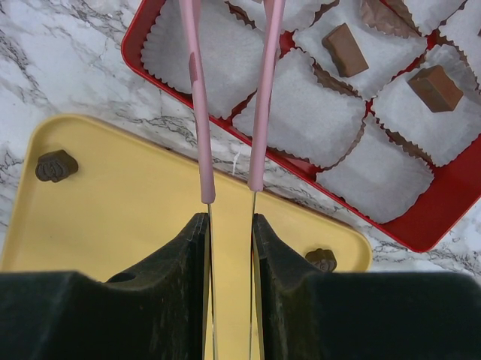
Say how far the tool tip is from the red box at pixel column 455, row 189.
18.2 cm
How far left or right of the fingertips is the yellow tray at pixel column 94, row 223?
12.5 cm to the left
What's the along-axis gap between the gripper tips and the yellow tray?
5.8 cm
